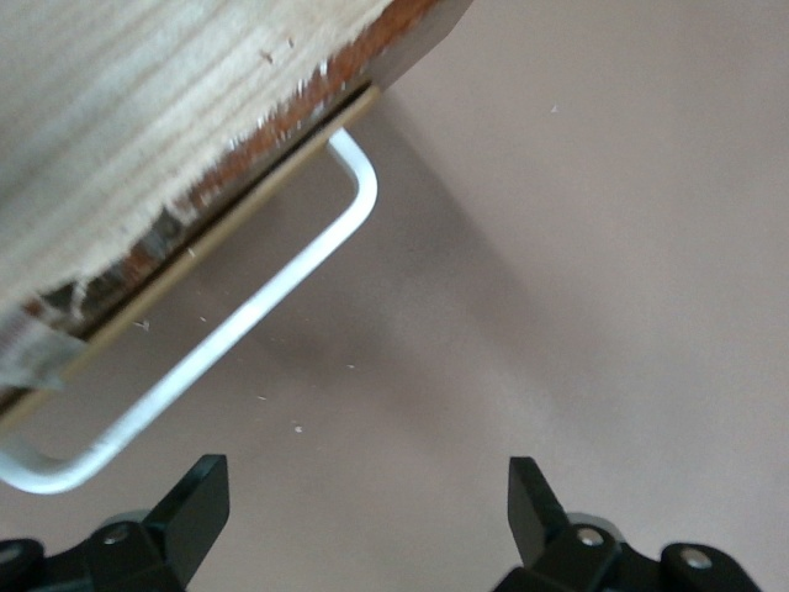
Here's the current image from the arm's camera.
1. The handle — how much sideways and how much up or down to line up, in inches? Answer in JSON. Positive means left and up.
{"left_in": 4.6, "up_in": 0.2}
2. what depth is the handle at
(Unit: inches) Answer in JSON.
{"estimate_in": 6.5}
